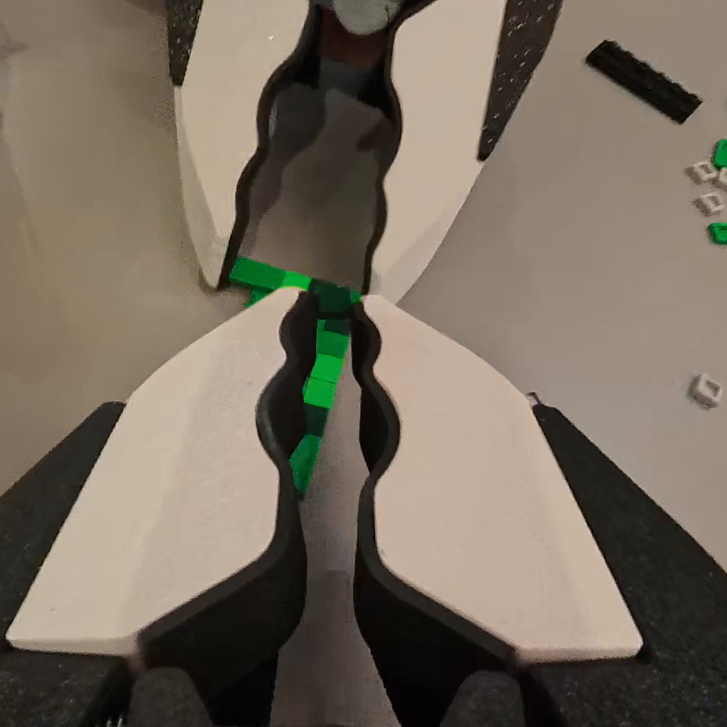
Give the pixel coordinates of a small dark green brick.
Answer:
(333, 296)

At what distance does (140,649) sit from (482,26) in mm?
157

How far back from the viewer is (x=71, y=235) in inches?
7.43

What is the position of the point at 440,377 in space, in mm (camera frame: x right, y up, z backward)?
(12, -2, -102)

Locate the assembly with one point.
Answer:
[325,376]

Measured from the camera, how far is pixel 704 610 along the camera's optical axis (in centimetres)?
6.9

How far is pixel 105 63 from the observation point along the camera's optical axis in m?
0.222

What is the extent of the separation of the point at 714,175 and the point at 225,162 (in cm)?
18.8

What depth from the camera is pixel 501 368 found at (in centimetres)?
19.5

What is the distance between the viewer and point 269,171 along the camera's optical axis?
8.37 inches

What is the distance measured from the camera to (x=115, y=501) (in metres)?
0.077

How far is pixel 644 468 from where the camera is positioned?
0.620ft

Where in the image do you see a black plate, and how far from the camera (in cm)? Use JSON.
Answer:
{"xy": [641, 80], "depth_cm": 26.0}

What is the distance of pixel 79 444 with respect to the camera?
0.280 ft

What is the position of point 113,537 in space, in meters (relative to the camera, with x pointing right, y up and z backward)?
(-0.029, -0.020, -0.073)
